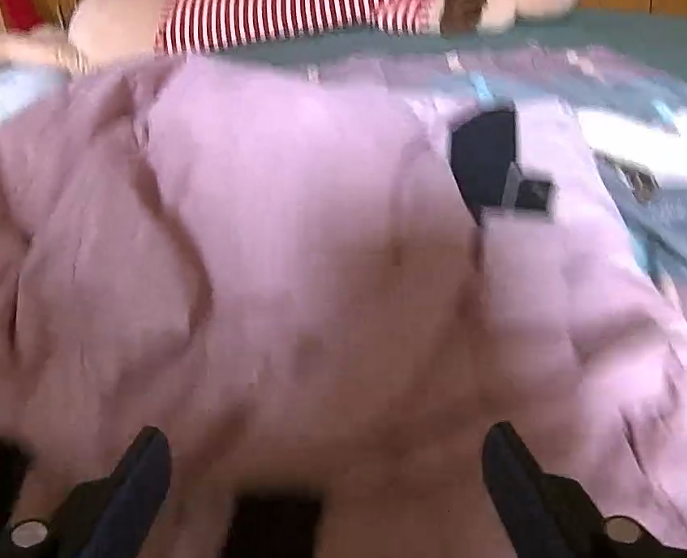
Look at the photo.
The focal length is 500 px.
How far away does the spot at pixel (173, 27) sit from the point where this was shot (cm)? 86.1
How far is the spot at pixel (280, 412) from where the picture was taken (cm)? 21.3
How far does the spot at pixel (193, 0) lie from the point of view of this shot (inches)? 33.7
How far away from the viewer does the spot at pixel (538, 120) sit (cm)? 30.5
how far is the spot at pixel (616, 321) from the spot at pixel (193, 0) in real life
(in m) 0.967
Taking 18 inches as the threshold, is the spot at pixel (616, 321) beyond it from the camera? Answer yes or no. No.
